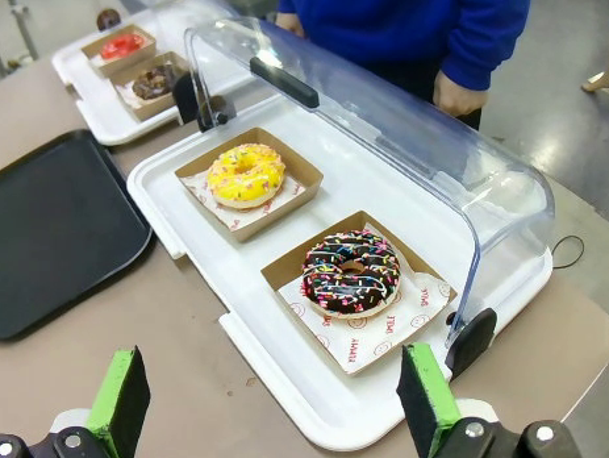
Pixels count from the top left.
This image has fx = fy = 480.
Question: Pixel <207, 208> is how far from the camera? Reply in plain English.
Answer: Estimated at 53.4 centimetres.

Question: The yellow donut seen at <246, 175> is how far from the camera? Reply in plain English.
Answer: Estimated at 55.0 centimetres.

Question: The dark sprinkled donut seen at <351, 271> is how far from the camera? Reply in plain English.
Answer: Estimated at 44.3 centimetres.

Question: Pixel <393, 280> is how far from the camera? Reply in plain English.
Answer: Estimated at 43.3 centimetres.

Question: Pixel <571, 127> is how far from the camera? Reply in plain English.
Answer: Estimated at 184.0 centimetres.

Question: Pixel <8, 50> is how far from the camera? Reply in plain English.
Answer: Estimated at 277.9 centimetres.

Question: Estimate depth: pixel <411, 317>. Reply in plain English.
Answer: 42.8 centimetres.

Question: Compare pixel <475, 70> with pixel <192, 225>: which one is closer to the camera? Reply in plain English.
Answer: It's pixel <192, 225>.

